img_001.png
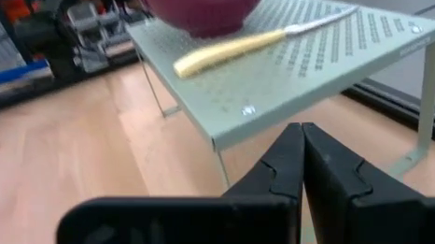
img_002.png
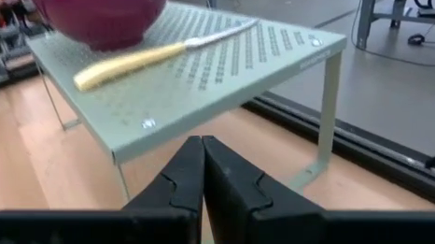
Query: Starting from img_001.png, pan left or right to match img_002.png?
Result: Right.
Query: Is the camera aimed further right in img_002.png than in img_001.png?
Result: Yes.
